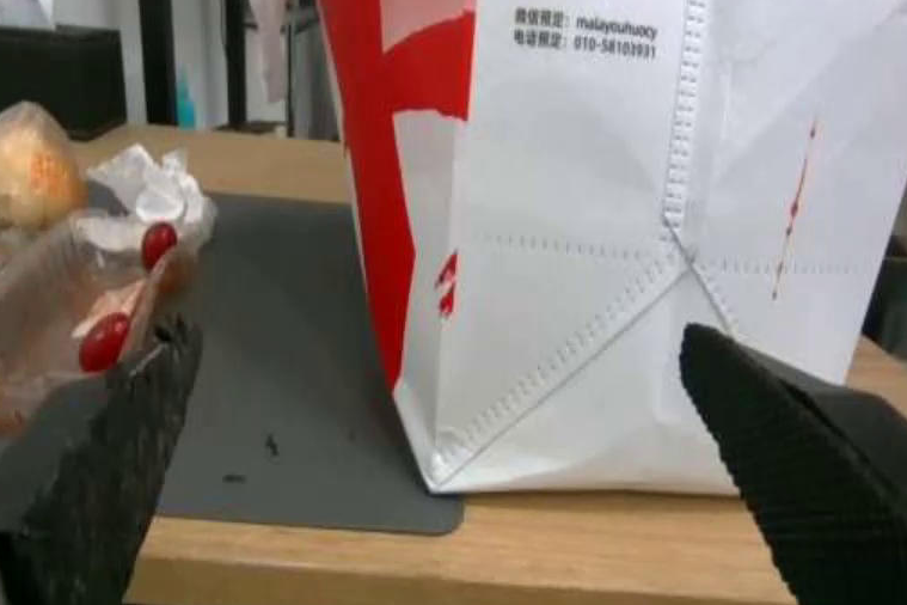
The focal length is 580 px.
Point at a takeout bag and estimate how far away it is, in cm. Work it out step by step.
Location: (647, 187)
Endpoints: (354, 203), (900, 203)
Apparent span = 900 - 354 = 546 px
Physical span ~ 25.1 cm
Depth = focal length * physical span / apparent span = 580 * 25.1 / 546 = 26.7 cm
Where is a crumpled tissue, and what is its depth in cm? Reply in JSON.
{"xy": [148, 187], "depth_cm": 50.3}
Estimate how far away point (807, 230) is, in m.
0.258
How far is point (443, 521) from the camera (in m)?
0.272
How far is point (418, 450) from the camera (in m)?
0.288
